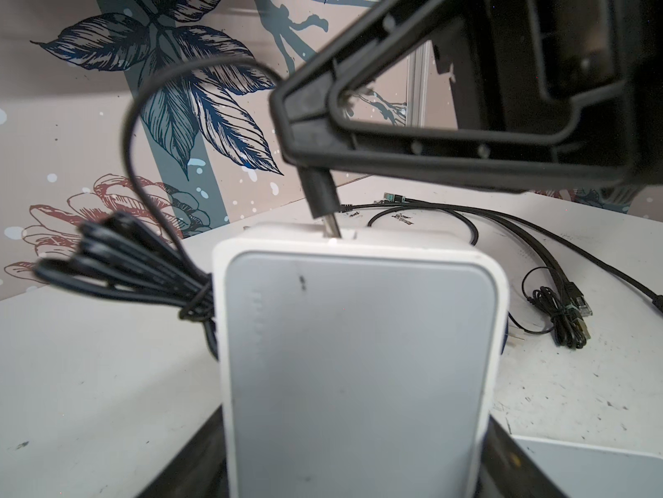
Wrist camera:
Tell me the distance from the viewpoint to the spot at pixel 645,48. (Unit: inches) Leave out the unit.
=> 2.0
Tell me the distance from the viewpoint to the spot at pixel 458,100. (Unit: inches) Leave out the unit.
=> 3.5
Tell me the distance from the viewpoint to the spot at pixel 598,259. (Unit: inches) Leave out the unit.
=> 14.3
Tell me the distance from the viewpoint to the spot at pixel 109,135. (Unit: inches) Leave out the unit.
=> 17.3
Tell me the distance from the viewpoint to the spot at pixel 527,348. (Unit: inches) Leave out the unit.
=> 10.2
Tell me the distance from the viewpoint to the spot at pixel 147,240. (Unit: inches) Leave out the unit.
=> 3.0
